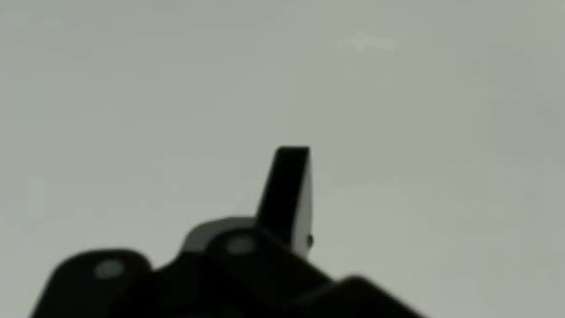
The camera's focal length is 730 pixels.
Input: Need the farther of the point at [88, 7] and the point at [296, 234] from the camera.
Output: the point at [88, 7]
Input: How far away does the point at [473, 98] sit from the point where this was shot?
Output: 46.5 centimetres
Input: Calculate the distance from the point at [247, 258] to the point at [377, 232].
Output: 40.5 centimetres
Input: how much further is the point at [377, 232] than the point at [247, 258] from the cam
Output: 39.7 centimetres
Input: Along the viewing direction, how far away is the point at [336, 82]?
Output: 46.6 centimetres
